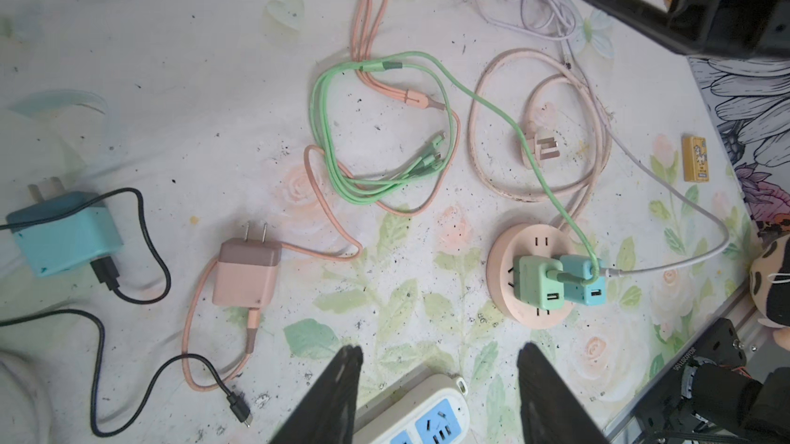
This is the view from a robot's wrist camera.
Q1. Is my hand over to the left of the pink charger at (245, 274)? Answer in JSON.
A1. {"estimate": false}

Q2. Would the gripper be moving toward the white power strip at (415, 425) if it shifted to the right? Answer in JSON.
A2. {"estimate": false}

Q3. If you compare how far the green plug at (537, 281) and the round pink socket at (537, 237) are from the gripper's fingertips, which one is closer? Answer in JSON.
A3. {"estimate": "green plug"}

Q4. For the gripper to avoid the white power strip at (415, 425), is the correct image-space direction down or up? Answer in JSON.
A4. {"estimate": "up"}

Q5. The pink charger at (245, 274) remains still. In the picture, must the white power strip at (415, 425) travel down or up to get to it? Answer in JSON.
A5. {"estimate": "up"}

